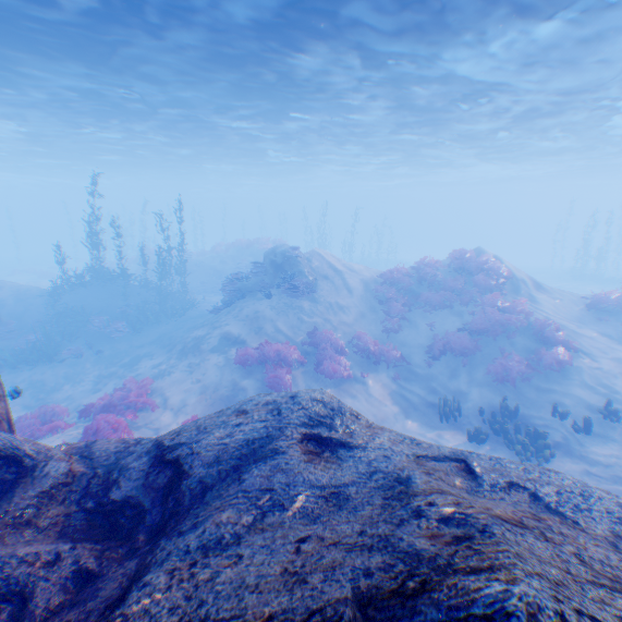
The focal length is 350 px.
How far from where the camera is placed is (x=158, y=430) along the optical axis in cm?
1065

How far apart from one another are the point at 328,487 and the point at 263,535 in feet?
2.95

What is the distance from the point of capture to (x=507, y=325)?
570 inches

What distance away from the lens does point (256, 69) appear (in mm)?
15432

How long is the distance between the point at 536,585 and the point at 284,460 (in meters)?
2.84

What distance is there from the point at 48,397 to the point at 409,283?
1793 centimetres

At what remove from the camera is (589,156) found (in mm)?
34690

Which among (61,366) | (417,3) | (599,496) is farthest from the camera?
(61,366)

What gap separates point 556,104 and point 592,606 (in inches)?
992

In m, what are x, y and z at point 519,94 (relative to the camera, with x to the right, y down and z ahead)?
(11.10, -11.55, 17.91)

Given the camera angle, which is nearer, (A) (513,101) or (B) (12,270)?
(A) (513,101)

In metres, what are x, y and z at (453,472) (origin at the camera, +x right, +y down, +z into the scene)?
(1.82, 2.05, 4.44)

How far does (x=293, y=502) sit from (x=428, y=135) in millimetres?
29646

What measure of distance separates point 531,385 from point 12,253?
83935 mm

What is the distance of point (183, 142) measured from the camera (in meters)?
30.3

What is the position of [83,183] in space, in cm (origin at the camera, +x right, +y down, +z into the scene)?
(-4250, -2393, 6598)

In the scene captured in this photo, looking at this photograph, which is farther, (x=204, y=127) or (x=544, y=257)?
(x=544, y=257)

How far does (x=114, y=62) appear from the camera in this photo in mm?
15037

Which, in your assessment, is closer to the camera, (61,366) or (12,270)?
(61,366)

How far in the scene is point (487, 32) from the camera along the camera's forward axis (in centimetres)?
1204

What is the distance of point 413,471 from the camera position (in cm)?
431

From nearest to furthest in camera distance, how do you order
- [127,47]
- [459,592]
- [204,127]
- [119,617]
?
[459,592] → [119,617] → [127,47] → [204,127]

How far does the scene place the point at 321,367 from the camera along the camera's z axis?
45.0ft
